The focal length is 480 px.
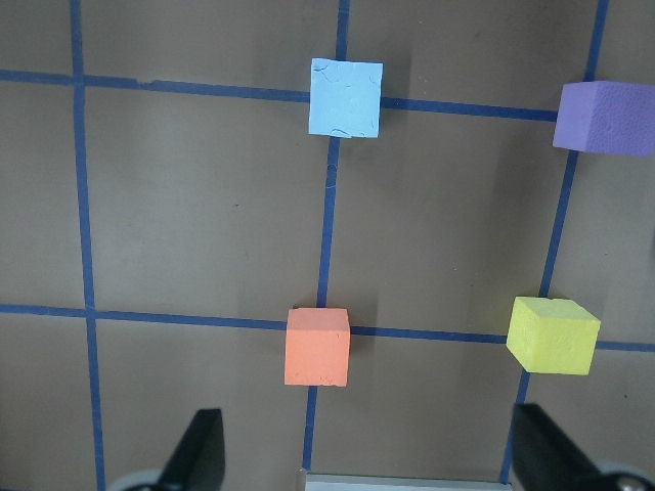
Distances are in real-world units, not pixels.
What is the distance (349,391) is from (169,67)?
38.8 centimetres

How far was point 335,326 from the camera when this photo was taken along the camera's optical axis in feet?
1.534

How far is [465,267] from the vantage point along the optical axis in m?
0.505

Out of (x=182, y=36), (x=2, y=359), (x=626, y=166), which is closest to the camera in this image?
(x=182, y=36)

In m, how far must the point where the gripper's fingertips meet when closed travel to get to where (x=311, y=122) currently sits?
0.295

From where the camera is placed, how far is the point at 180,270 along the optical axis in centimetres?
50.2

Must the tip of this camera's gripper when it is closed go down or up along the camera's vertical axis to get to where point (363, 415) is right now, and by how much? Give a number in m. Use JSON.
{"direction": "down", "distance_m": 0.140}

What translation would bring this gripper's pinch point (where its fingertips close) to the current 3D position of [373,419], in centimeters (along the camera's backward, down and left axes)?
(-39.3, 14.5, -3.9)

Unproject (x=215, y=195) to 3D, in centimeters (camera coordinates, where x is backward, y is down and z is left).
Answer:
(-48.1, -5.0, 11.5)

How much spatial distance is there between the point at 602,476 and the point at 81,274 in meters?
0.509

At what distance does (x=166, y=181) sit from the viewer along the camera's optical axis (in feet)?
1.563

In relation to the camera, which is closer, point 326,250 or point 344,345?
point 344,345

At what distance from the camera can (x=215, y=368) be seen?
0.533 metres

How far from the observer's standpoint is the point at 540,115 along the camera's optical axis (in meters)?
0.464

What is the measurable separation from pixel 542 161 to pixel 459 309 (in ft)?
0.576

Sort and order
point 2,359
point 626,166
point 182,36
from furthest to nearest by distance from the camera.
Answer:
point 2,359 > point 626,166 > point 182,36

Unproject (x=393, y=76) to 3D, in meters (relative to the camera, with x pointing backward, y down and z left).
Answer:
(-0.453, -0.161, -0.061)

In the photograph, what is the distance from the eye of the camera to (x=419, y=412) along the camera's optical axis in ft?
1.809

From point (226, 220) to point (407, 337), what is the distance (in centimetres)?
23.3

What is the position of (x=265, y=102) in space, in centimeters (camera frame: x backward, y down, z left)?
(-45.8, -13.7, 6.2)

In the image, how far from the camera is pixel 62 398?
54.0 centimetres

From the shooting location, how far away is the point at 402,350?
53.0 centimetres

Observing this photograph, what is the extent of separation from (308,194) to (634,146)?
0.295m

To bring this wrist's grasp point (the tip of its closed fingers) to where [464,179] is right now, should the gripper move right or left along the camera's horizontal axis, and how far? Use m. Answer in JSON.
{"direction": "right", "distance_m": 0.124}

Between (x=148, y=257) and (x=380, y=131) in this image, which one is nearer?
(x=380, y=131)

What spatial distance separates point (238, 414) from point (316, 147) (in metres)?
0.316

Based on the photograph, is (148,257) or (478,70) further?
(148,257)
